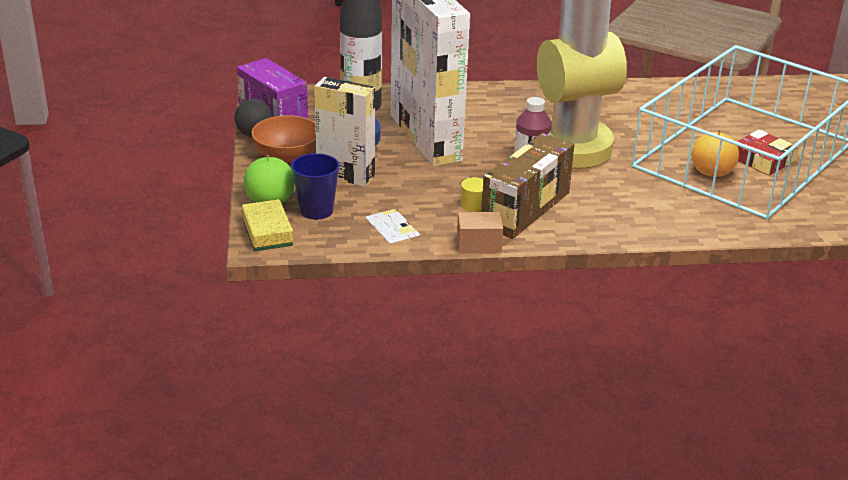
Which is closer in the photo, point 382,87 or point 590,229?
point 590,229

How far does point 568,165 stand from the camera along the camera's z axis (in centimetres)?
195.9

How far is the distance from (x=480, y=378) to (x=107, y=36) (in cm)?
237.6

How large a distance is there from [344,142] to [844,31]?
6.828ft

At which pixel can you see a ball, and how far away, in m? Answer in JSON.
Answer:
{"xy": [250, 115], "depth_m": 2.090}

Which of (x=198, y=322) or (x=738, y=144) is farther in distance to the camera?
(x=198, y=322)

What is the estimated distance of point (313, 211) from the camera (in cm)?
190.1

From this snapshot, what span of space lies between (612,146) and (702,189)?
0.18m

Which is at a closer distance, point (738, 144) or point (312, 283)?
point (738, 144)

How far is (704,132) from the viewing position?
1.95m

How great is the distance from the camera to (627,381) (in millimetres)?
2935

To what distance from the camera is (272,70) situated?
7.185 ft

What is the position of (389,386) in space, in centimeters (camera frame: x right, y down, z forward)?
(-8.3, 35.3, 289.6)

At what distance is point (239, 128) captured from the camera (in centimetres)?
210.8

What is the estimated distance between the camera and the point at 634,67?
4443 mm

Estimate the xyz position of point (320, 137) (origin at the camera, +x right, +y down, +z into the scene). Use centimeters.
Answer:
(-17.1, -16.9, 198.2)

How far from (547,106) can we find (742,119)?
36.3 cm

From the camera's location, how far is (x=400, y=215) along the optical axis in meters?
1.93
